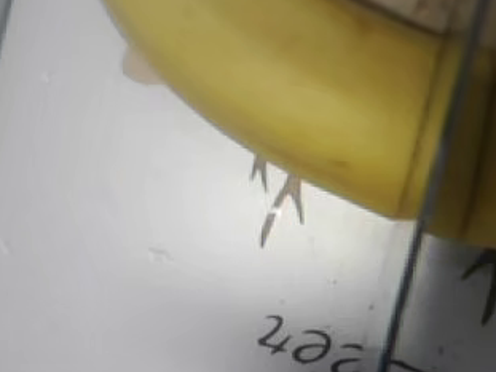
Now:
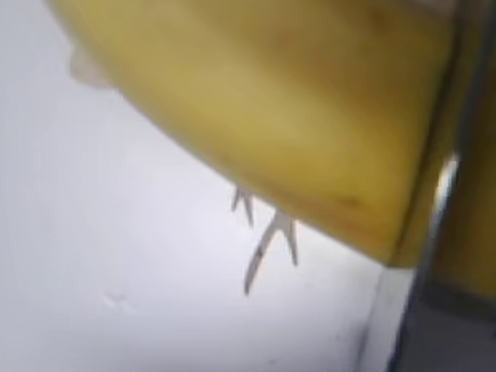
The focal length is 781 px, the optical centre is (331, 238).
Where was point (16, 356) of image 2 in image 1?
[77, 301]
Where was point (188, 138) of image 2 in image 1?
[220, 119]
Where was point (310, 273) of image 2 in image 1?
[313, 229]
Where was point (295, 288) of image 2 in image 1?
[301, 241]
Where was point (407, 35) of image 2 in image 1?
[383, 41]
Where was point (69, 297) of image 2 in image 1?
[120, 252]
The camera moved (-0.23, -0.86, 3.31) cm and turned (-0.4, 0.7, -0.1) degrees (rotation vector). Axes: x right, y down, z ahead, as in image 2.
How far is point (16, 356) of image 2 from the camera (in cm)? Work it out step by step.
Same point in image 1: (77, 301)
Lens distortion: small
Corrected for the turn = (77, 301) rotated by (0.4, -0.7, 0.1) degrees = (66, 295)
Parallax in y = 295 - 356 = -61 px
Pixels from centre = 295 - 238 = 57 px
Depth = (focal length * move down - pixels from centre * move ahead) / parallax = (781 * (-0.86) - 57 * 3.31) / (-61) = (-671.66 - 188.67) / (-61) = -860.33 / (-61) = 14.1 cm
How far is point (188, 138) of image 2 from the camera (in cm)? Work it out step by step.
Same point in image 1: (220, 119)
Lens distortion: small
Corrected for the turn = (220, 119) rotated by (0.4, -0.7, 0.1) degrees = (210, 113)
Parallax in y = 113 - 138 = -25 px
Pixels from centre = 113 - 238 = -125 px
Depth = (focal length * move down - pixels from centre * move ahead) / parallax = (781 * (-0.86) - (-125) * 3.31) / (-25) = (-671.66 - (-413.75)) / (-25) = -257.91 / (-25) = 10.3 cm
